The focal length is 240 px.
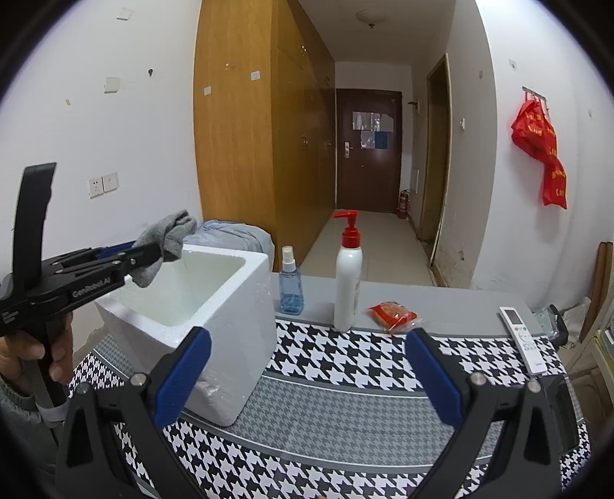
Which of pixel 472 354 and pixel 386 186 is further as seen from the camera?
pixel 386 186

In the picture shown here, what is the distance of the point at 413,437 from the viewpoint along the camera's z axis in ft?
0.663

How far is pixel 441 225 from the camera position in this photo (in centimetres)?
181.2

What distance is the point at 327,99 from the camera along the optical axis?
2.477 meters

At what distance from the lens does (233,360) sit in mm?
225

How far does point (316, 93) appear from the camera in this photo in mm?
1967

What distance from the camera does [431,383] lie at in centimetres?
7.6

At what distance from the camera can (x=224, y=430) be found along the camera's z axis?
22.1 centimetres

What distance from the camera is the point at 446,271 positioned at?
164.1cm

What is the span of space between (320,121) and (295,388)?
267.0 cm

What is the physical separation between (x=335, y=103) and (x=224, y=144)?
2.617m

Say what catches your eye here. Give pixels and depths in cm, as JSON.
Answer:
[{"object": "box", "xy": [246, 307], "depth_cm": 24.7}, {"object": "pump bottle", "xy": [347, 284], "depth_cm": 34.1}, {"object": "spray bottle", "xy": [291, 284], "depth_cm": 40.6}]

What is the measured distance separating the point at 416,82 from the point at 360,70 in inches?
36.74

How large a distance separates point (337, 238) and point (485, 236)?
178.6 centimetres

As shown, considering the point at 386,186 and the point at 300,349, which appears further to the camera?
the point at 386,186

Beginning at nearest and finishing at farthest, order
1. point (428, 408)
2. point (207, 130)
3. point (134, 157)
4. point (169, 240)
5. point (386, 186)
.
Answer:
point (169, 240) → point (428, 408) → point (134, 157) → point (207, 130) → point (386, 186)

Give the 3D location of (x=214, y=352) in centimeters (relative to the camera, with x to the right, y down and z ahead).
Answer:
(-8.5, 8.3, 19.2)

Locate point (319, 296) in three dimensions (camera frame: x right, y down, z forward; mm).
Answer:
(25, 73, 477)
